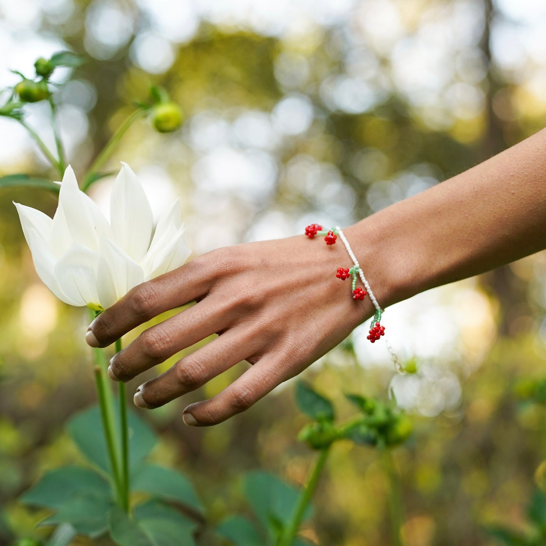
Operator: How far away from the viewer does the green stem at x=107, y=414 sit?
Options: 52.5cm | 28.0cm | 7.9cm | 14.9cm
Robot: 52.5cm
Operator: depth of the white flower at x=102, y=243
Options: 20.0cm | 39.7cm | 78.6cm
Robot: 39.7cm
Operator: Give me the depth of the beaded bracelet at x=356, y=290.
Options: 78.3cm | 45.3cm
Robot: 45.3cm
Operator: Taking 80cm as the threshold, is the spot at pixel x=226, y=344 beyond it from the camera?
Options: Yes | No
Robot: No
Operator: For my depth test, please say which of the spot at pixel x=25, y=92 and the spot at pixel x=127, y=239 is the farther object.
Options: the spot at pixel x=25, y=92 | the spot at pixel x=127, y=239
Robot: the spot at pixel x=25, y=92
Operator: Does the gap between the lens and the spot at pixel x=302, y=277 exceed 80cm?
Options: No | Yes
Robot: No
